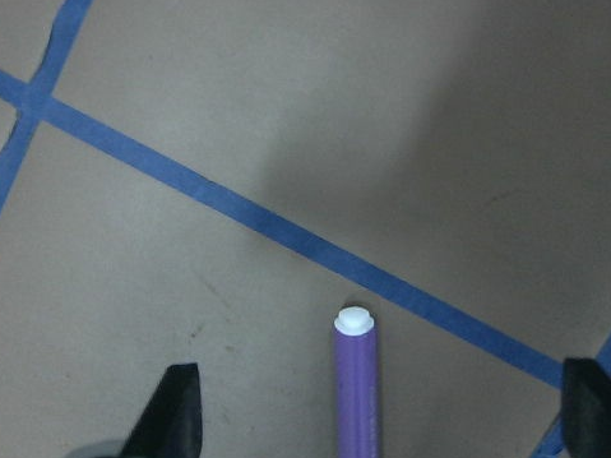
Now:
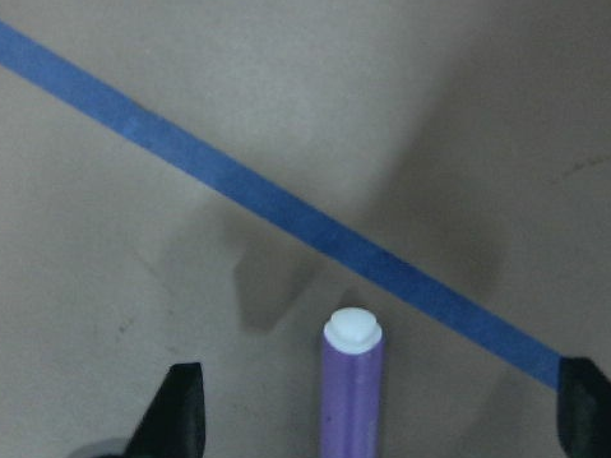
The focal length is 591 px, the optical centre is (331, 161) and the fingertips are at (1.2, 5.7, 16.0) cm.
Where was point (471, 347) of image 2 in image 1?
[438, 330]
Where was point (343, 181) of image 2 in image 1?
[341, 219]
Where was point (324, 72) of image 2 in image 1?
[323, 149]
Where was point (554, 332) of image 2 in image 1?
[493, 315]
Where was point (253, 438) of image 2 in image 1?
[288, 412]
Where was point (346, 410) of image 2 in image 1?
[353, 379]
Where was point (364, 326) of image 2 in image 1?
[361, 317]
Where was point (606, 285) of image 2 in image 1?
[523, 279]
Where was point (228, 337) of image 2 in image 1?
[268, 336]
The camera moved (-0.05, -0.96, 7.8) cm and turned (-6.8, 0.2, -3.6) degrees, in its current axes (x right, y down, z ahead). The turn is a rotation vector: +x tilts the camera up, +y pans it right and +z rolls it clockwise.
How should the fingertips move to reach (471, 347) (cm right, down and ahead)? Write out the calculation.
Same point in image 1: (438, 330)
Lens distortion: small
Without the rotation = (438, 330) rotated by (6.8, -0.2, 3.6) degrees = (425, 262)
Shift in y = 262 - 347 = -85 px
Pixels from centre = 262 - 161 = 101 px
Depth = (focal length × move down - pixels from centre × move ahead) / shift = (591 × (-0.96) - 101 × 7.8) / (-85) = (-567.36 - 787.8) / (-85) = -1355.16 / (-85) = 15.9 cm
Right of the camera = (x - centre x) × depth / focal length = (471 - 331) × 15.9 / 591 = 3.8 cm
Down from the camera = (y - centre y) × depth / focal length = (347 - 161) × 15.9 / 591 = 5.0 cm
From the fingertips = (right, down, depth) - fingertips = (3.8, 5.0, 15.9) - (1.2, 5.7, 16.0) = (2.6, -0.7, -0.1) cm
Between the fingers? maybe
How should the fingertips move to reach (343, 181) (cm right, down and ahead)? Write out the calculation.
Same point in image 1: (341, 219)
Lens distortion: small
Without the rotation = (341, 219) rotated by (6.8, -0.2, 3.6) degrees = (337, 149)
Shift in y = 149 - 181 = -32 px
Pixels from centre = 149 - 161 = -12 px
Depth = (focal length × move down - pixels from centre × move ahead) / shift = (591 × (-0.96) - (-12) × 7.8) / (-32) = (-567.36 - (-93.6)) / (-32) = -473.76 / (-32) = 14.8 cm
Right of the camera = (x - centre x) × depth / focal length = (343 - 331) × 14.8 / 591 = 0.3 cm
Down from the camera = (y - centre y) × depth / focal length = (181 - 161) × 14.8 / 591 = 0.5 cm
From the fingertips = (right, down, depth) - fingertips = (0.3, 0.5, 14.8) - (1.2, 5.7, 16.0) = (-0.9, -5.2, -1.2) cm
Between the fingers? no
